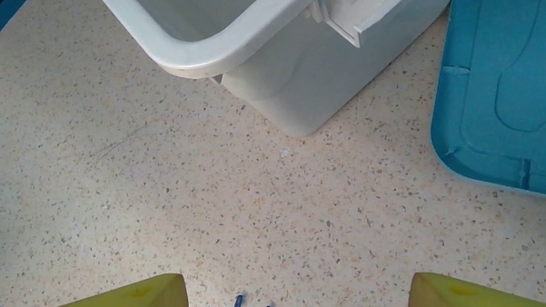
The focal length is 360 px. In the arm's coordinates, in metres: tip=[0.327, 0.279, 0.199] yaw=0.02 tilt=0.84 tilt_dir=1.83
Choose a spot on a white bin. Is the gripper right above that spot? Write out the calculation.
White bin: pixel (293, 32)
Spot straight below the gripper: (360, 288)
Offset right in the picture ≈ -0.011 m
Offset up in the picture ≈ 0.117 m
Picture right, in the arm's axes = (cos(yaw), sin(yaw)) = (cos(0.02), sin(0.02)) = (1.000, 0.020)
Picture up, in the arm's axes = (-sin(yaw), cos(yaw)) = (-0.020, 1.000)
Move = offset right × picture right + offset up × picture up = -0.011 × (1.000, 0.020) + 0.117 × (-0.020, 1.000) = (-0.013, 0.117) m
Goal = tip + move = (0.327, 0.279) + (-0.013, 0.117) = (0.314, 0.396) m
Length of the move = √((-0.013)² + 0.117²) = 0.118 m
Lined up (within 0.02 m)? 0.118 ≥ 0.02, so no
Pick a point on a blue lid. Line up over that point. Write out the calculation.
Blue lid: pixel (507, 118)
Spot straight below the gripper: (360, 288)
Offset right in the picture ≈ 0.117 m
Offset up in the picture ≈ 0.118 m
Picture right, in the arm's axes = (cos(yaw), sin(yaw)) = (cos(0.02), sin(0.02)) = (1.000, 0.020)
Picture up, in the arm's axes = (-sin(yaw), cos(yaw)) = (-0.020, 1.000)
Move = offset right × picture right + offset up × picture up = 0.117 × (1.000, 0.020) + 0.118 × (-0.020, 1.000) = (0.115, 0.120) m
Goal = tip + move = (0.327, 0.279) + (0.115, 0.120) = (0.442, 0.399) m
Length of the move = √(0.115² + 0.120²) = 0.166 m
Lined up already (within 0.02 m)? 0.166 ≥ 0.02, so no
